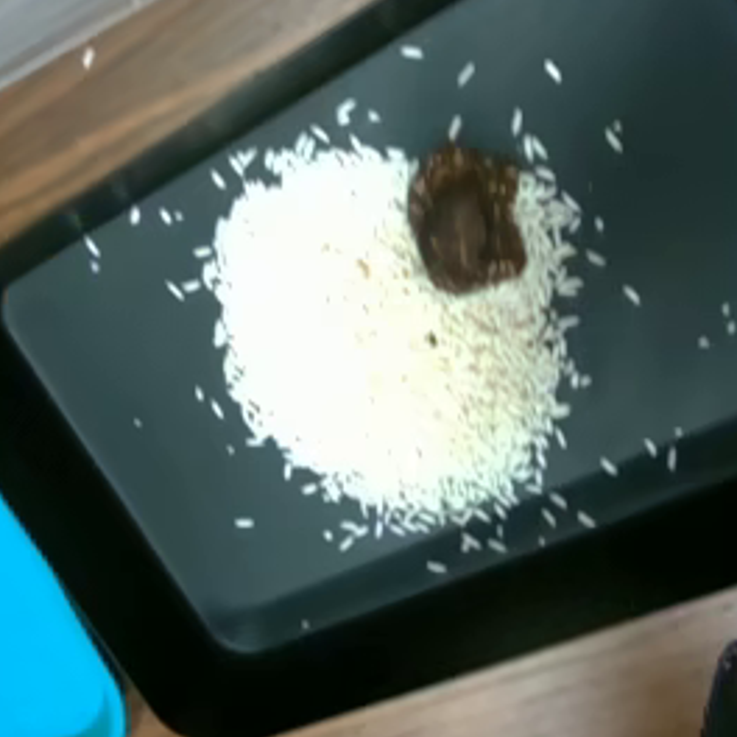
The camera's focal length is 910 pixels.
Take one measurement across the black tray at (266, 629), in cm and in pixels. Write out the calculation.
Physical span ≈ 19.3 cm
Edges: (317, 43), (573, 632)
Span in the image = √((573 − 317)² + (632 − 43)²) = 642 px
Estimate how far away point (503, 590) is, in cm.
30.4
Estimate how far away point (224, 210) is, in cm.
28.8
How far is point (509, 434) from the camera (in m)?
0.289
